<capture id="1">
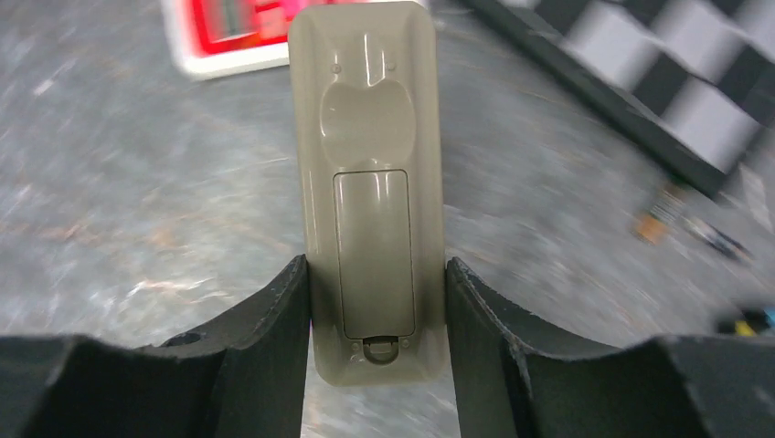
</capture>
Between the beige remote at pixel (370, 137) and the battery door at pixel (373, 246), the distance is 4cm.
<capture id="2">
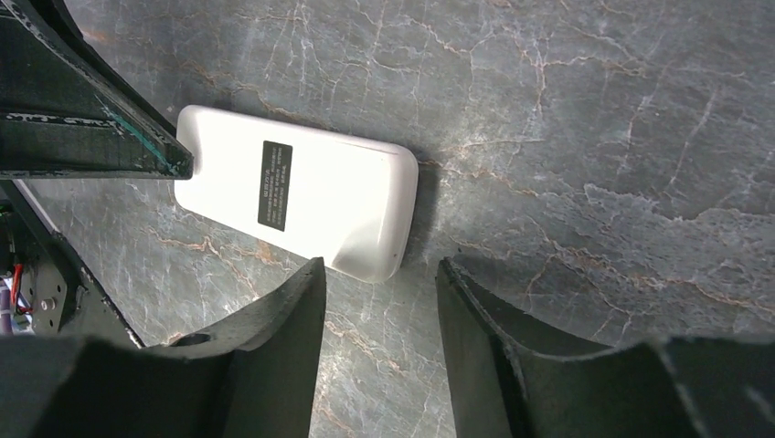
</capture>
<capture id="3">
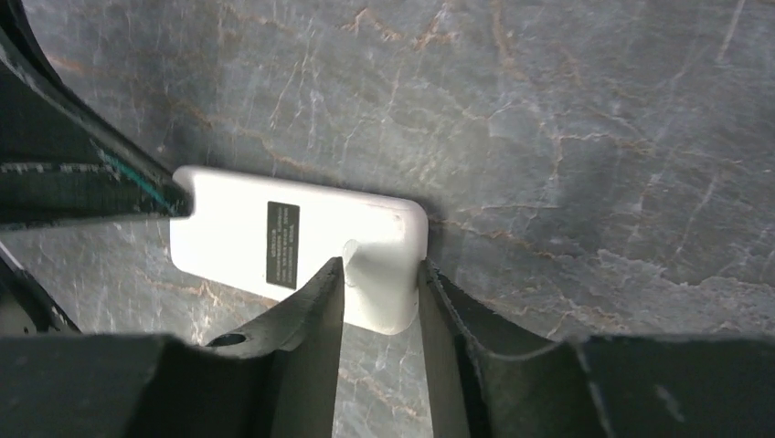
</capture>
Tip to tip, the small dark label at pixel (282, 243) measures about 4cm.
